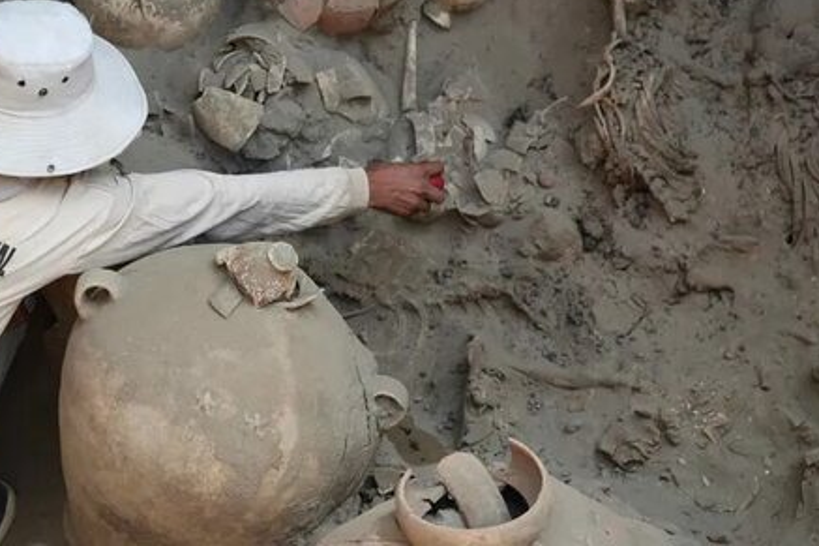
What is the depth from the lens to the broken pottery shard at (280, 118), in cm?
392.6
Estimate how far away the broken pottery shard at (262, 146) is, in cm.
392.0
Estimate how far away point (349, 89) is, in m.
4.055
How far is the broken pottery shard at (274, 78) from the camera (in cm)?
393.2
